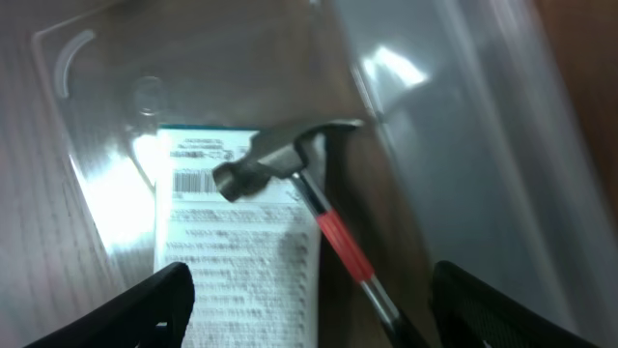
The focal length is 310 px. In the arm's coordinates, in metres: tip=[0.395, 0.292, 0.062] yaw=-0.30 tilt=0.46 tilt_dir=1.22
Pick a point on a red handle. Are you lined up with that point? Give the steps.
Red handle: pixel (338, 235)
Spot straight below the gripper: (304, 256)
Error right in the picture: about 0.014 m
Error up in the picture: about 0.010 m
Picture right, in the arm's axes = (cos(yaw), sin(yaw)) = (cos(-0.30), sin(-0.30)) = (0.955, -0.296)
Picture up, in the arm's axes = (-sin(yaw), cos(yaw)) = (0.296, 0.955)
Move = error right * picture right + error up * picture up = 0.014 * (0.955, -0.296) + 0.010 * (0.296, 0.955) = (0.016, 0.005) m
Goal = tip + move = (0.395, 0.292) + (0.016, 0.005) = (0.411, 0.297) m
Length of the move = sqrt(0.016^2 + 0.005^2) = 0.017 m
Lined up (within 0.02 m)? 0.017 < 0.02, so yes
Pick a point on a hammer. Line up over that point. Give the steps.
Hammer: pixel (275, 159)
Spot straight below the gripper: (304, 256)
Error right in the picture: about -0.013 m
Error up in the picture: about 0.041 m
Picture right, in the arm's axes = (cos(yaw), sin(yaw)) = (cos(-0.30), sin(-0.30)) = (0.955, -0.296)
Picture up, in the arm's axes = (-sin(yaw), cos(yaw)) = (0.296, 0.955)
Move = error right * picture right + error up * picture up = -0.013 * (0.955, -0.296) + 0.041 * (0.296, 0.955) = (0.000, 0.043) m
Goal = tip + move = (0.395, 0.292) + (0.000, 0.043) = (0.395, 0.335) m
Length of the move = sqrt(0.000^2 + 0.043^2) = 0.043 m
Lined up already (within 0.02 m)? 0.043 >= 0.02, so no
